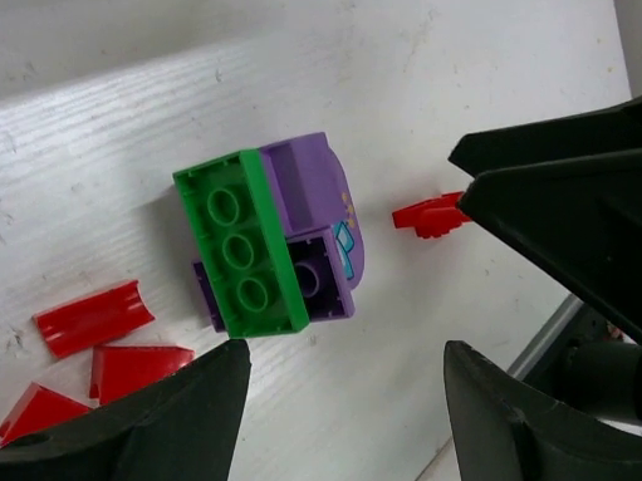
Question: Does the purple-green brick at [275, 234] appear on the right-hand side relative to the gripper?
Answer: No

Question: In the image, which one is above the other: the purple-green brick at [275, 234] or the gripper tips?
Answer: The purple-green brick at [275, 234] appears above the gripper tips in the image.

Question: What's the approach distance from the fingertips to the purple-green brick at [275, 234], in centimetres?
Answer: Something like 4 centimetres.

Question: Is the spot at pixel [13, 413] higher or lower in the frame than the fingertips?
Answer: The spot at pixel [13, 413] is lower in the frame.

